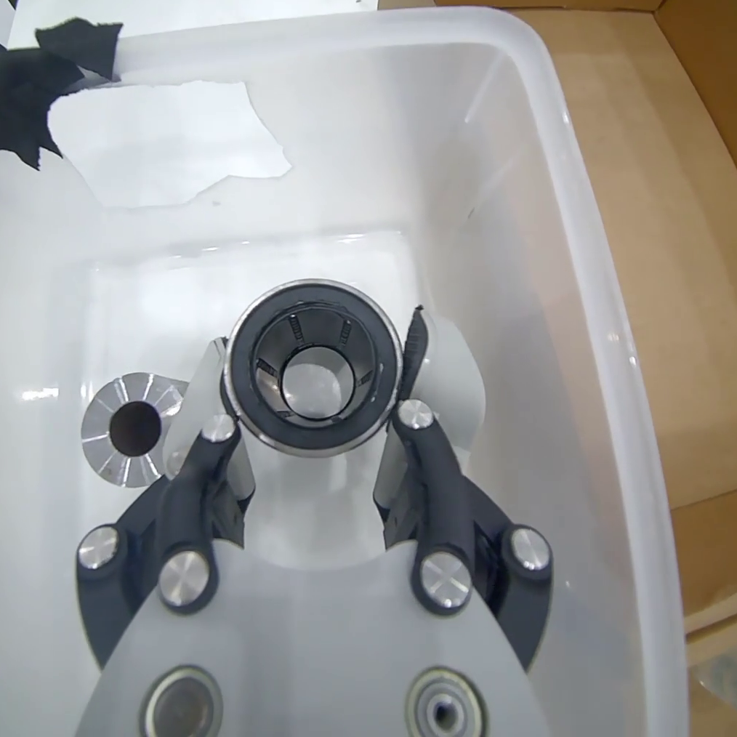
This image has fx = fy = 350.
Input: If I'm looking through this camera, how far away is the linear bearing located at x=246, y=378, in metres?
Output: 0.100 metres
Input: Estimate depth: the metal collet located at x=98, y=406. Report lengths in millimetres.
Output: 117 millimetres
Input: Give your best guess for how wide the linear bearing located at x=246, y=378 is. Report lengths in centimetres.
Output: 5.0 centimetres
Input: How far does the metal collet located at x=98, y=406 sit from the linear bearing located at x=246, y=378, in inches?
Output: 2.3 inches
